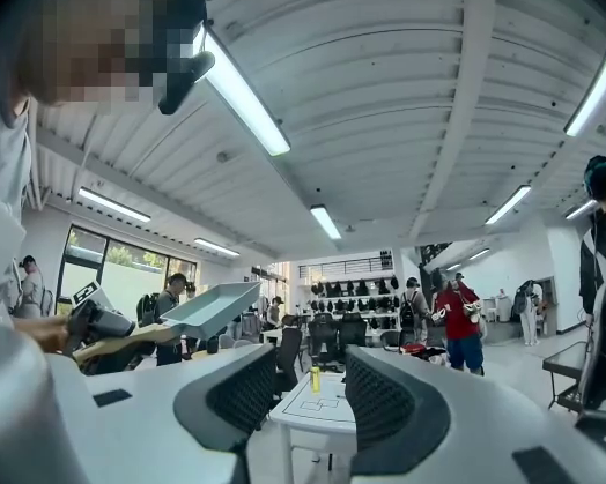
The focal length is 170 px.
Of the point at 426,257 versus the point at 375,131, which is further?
the point at 426,257

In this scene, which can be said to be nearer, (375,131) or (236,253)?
(375,131)

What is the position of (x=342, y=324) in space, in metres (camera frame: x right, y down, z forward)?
(0.719, 1.472, 2.888)

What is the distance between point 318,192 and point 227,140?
143.8 centimetres

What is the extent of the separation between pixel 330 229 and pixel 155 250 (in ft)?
14.597

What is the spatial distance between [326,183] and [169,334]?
247.7 centimetres

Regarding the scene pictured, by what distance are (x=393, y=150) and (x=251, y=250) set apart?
3.855m

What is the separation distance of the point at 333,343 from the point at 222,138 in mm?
3213

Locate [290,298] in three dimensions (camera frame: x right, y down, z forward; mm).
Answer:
(-336, 1530, 4566)

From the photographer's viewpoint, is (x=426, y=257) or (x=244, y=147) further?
(x=426, y=257)

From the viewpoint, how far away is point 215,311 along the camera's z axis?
1.295 feet

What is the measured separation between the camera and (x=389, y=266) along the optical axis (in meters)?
4.136

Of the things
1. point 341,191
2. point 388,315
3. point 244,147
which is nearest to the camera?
point 244,147

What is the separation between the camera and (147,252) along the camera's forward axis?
12.101 feet

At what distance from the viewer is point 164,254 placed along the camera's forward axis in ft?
13.603

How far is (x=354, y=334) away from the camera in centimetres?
274.0

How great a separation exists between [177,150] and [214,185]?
722 millimetres

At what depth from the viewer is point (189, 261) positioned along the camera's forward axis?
190.88 inches

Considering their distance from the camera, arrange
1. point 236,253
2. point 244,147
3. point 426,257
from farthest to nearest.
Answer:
1. point 426,257
2. point 236,253
3. point 244,147

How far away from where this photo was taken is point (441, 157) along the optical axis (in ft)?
5.603

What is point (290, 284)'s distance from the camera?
184.82 inches

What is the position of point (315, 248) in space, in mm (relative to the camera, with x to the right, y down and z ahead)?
(326, 184, 4697)

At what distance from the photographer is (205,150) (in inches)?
70.09
